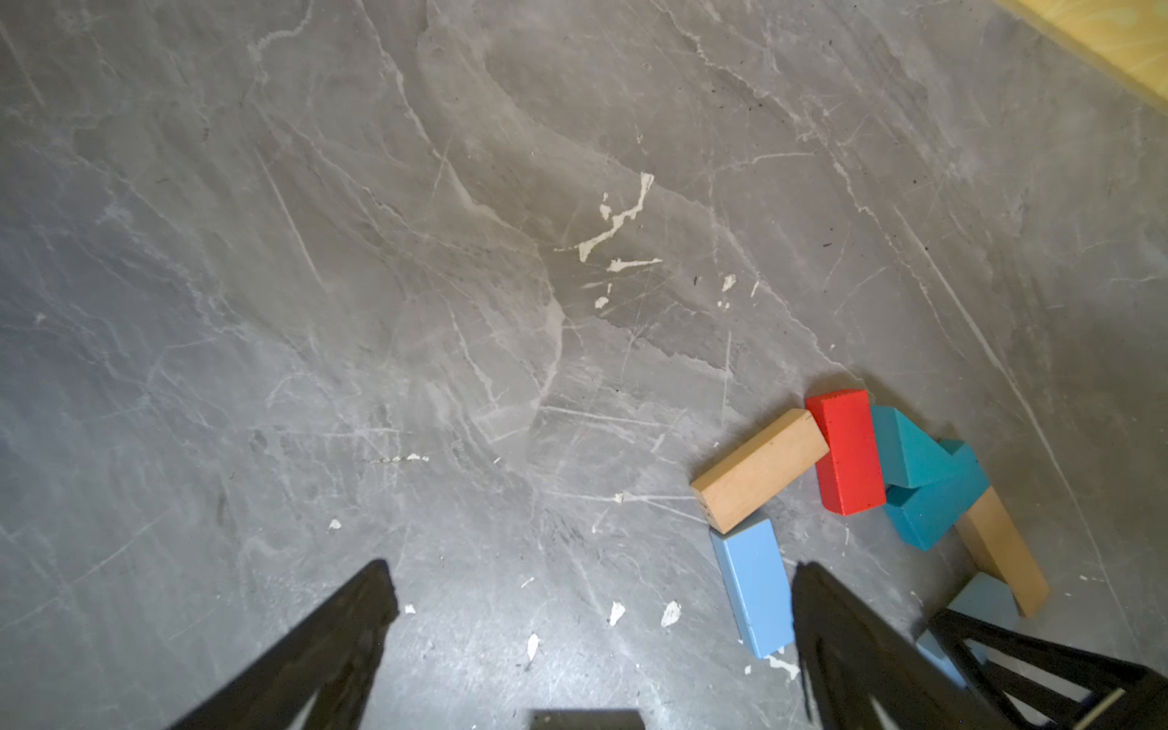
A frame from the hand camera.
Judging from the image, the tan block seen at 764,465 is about 7.6 centimeters long.
